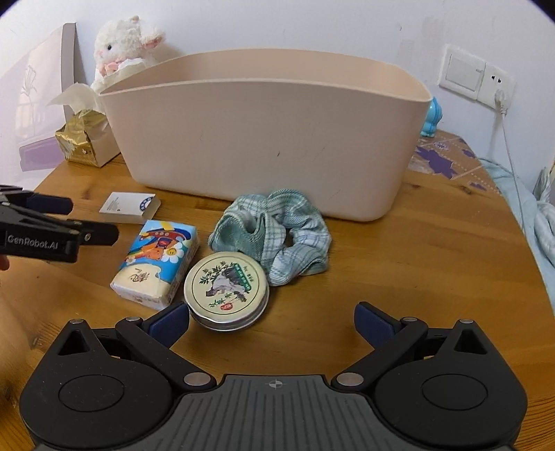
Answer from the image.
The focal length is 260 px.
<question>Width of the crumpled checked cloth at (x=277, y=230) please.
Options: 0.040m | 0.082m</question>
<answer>0.082m</answer>
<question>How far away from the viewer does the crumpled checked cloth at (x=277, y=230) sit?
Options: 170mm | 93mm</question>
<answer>170mm</answer>
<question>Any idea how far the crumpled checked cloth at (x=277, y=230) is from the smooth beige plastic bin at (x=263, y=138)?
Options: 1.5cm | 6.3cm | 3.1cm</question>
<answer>6.3cm</answer>
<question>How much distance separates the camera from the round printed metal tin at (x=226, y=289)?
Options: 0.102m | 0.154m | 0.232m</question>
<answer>0.154m</answer>
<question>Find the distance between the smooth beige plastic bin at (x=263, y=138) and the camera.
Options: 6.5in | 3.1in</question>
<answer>6.5in</answer>
